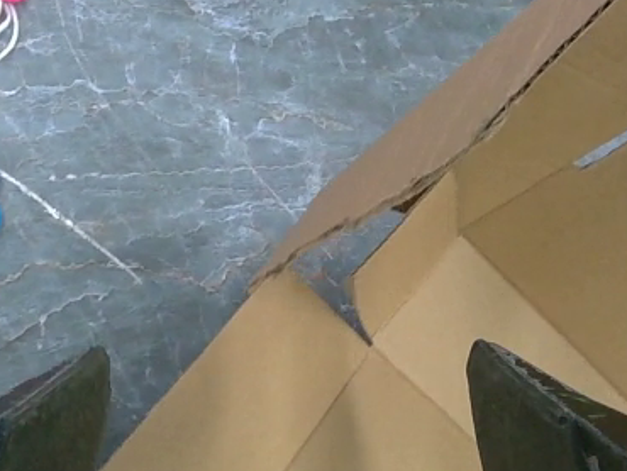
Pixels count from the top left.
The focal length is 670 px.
The point at (114, 99) — depth (centimeters)? Answer: 28.5 cm
Quick check: how far is the point at (87, 83) from the point at (531, 353) (centimeters)? Answer: 22.1 cm
Give the depth of the point at (439, 405) relative to the camera. (in centimeters) Answer: 26.9 cm
Depth to the point at (87, 83), please. (in centimeters) Answer: 28.2 cm
From the viewpoint of this shot, is the point at (531, 353) under 16 cm away? Answer: no
